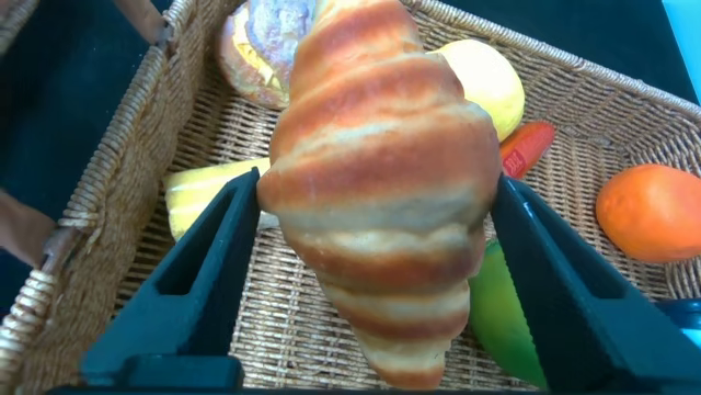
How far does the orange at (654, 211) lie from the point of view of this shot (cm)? ~24.2 centimetres
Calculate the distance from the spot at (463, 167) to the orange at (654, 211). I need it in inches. ~8.8 inches
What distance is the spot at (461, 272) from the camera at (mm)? ~116 millimetres
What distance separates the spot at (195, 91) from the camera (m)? ~0.223 metres
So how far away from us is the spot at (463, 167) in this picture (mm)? ~106 millimetres
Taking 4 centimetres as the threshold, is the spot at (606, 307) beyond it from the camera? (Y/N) Y
